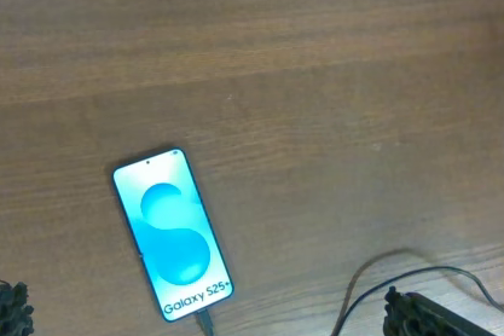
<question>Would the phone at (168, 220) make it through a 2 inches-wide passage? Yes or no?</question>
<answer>no</answer>
